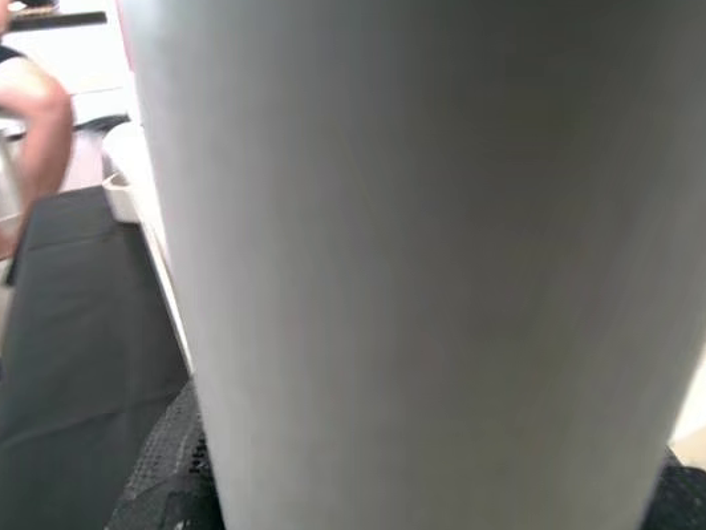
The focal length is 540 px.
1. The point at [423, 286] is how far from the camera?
around 4.8 cm
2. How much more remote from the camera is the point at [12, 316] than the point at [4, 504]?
around 15.8 cm
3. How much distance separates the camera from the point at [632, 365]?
around 5.3 cm
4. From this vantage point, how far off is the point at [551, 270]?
around 4.7 cm
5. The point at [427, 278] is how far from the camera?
around 4.7 cm
